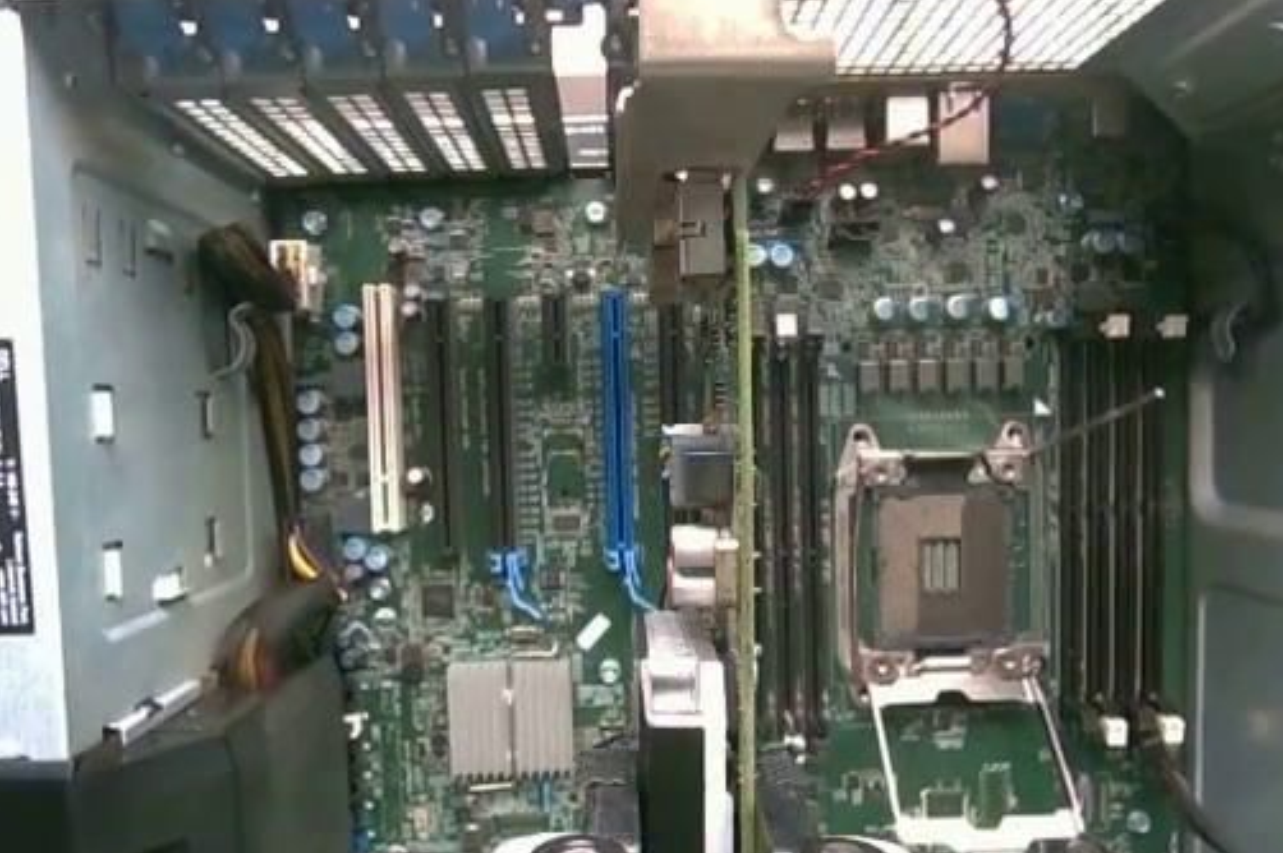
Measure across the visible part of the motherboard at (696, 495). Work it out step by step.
Physical size ≈ 31.8 cm
Endpoints: (305, 495), (1182, 495)
Size in pixels = 1182 − 305 = 877 px
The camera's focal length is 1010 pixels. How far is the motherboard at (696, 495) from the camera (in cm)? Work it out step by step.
Distance = focal length × physical size / size in pixels = 1010 × 31.8 / 877 = 36.6 cm
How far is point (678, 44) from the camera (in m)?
0.111
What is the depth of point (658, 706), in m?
0.132
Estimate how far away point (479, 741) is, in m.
0.362
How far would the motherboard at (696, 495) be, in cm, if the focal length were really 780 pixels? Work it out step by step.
Distance = focal length × physical size / size in pixels = 780 × 31.8 / 877 = 28.3 cm
